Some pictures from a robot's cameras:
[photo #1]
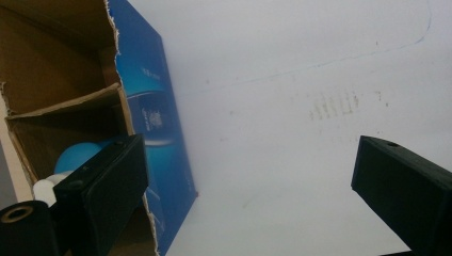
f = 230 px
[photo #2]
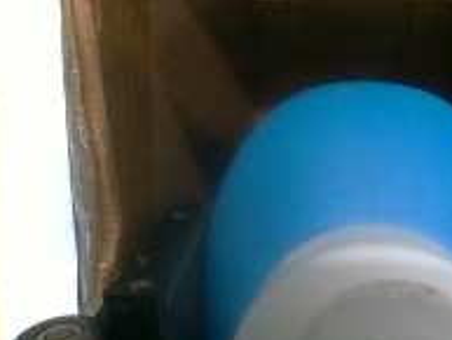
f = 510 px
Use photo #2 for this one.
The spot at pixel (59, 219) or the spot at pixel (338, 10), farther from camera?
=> The spot at pixel (59, 219)
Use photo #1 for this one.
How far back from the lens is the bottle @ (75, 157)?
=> 0.181m
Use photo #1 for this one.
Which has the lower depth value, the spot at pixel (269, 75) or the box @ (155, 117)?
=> The box @ (155, 117)
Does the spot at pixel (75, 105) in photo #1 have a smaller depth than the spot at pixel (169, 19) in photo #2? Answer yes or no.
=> No
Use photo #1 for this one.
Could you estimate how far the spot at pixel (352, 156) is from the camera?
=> 0.326m
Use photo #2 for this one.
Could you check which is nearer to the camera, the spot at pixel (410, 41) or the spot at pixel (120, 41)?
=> The spot at pixel (120, 41)
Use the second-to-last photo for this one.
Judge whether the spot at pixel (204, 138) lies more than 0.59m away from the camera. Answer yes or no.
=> No
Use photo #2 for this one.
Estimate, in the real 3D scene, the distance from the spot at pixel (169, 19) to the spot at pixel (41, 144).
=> 0.202m
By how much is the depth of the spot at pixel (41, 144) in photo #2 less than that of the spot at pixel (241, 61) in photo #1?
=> 0.054m
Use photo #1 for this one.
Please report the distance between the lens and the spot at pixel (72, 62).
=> 0.264m
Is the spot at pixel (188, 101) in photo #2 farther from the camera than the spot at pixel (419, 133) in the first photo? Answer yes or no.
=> No
